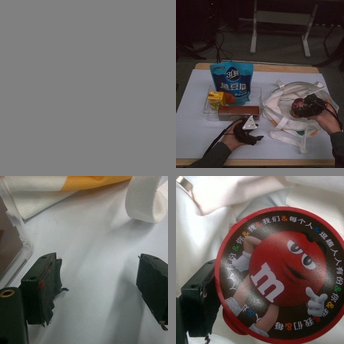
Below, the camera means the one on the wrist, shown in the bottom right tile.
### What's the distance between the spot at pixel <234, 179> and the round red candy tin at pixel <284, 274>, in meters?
0.126 metres

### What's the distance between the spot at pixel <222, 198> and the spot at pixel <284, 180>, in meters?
0.070 metres

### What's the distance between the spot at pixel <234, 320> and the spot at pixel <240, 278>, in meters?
0.020 metres

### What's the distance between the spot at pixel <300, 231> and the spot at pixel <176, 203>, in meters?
0.134 metres

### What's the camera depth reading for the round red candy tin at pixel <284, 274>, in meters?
0.080 metres

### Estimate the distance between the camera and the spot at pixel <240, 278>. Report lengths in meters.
0.080 metres

